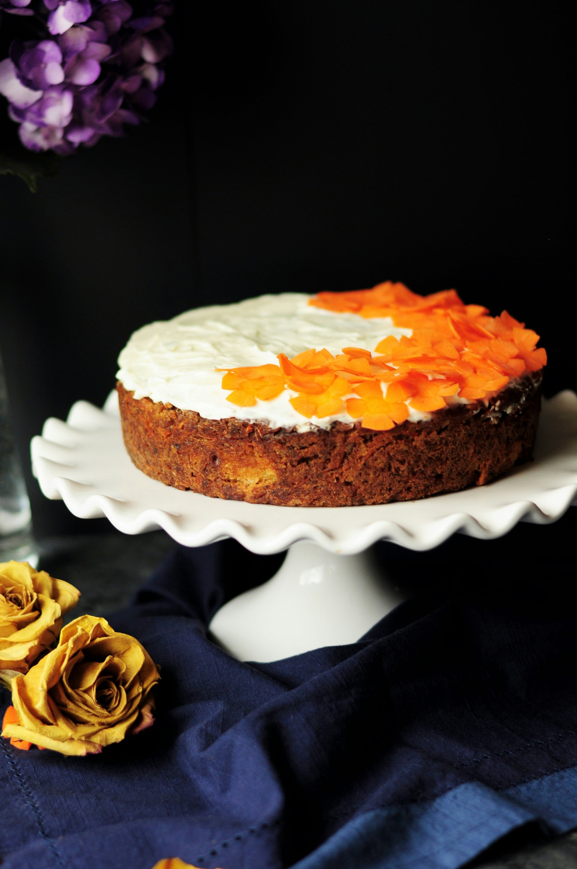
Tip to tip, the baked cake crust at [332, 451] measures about 20.8 centimetres.
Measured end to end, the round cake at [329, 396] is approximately 21.6 centimetres.
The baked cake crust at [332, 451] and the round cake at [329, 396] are 3.1 centimetres apart.
